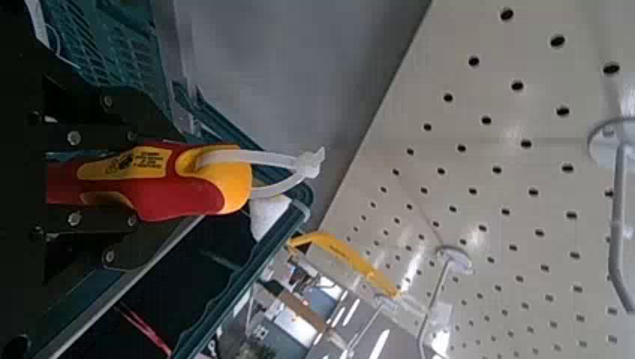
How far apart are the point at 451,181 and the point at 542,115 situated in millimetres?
84

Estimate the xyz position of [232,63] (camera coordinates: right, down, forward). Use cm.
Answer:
(-9.6, -13.3, 35.8)

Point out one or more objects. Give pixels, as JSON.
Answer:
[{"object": "screwdriver handle", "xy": [150, 177]}]

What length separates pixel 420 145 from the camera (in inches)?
10.10

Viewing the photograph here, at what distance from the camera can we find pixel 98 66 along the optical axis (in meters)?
0.27

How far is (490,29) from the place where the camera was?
0.18 meters

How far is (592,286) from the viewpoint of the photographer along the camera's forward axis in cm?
25.2

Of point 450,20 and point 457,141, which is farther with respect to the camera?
point 457,141

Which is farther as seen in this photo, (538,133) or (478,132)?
(478,132)

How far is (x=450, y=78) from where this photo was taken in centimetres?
20.9

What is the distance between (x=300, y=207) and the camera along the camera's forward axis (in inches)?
8.71

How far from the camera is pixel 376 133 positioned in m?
0.27

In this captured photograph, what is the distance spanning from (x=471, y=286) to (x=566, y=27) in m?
0.26

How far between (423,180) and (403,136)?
4.4 cm

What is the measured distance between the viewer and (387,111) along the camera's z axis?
0.25 meters

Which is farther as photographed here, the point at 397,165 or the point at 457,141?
the point at 397,165

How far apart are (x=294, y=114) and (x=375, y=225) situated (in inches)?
5.93

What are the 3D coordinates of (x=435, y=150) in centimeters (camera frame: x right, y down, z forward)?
(8.9, -2.6, 25.1)
